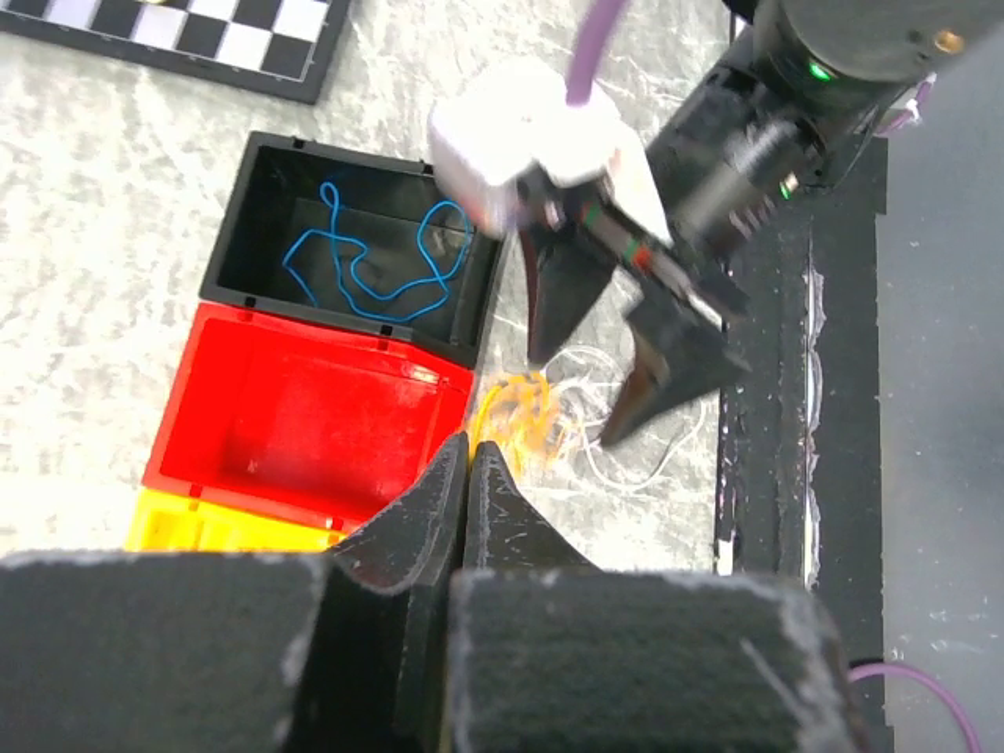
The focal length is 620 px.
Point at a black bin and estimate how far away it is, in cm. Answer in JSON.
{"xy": [385, 195], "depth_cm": 44.2}
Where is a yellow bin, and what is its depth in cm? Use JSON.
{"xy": [168, 524], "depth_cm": 38.5}
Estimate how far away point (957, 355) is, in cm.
46.2
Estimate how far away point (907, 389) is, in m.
0.457
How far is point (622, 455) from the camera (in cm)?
45.2
